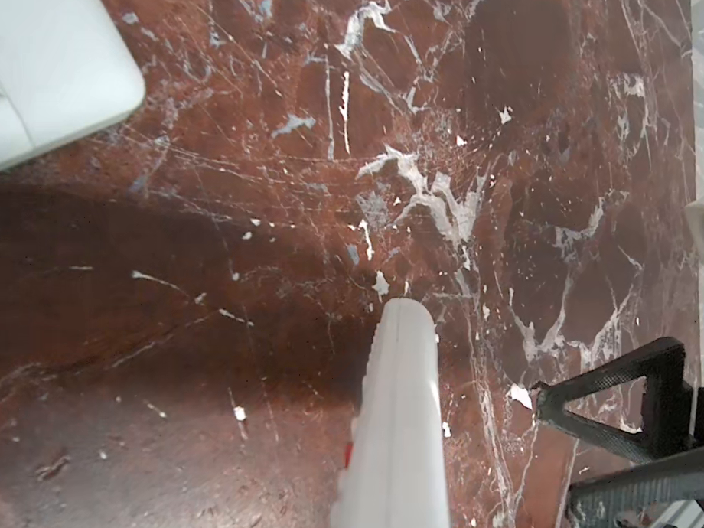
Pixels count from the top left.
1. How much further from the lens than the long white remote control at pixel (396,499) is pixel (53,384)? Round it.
around 8 cm
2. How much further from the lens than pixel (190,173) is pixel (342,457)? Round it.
around 3 cm
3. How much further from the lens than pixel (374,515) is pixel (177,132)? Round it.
around 11 cm
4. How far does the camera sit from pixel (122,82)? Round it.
around 15 cm
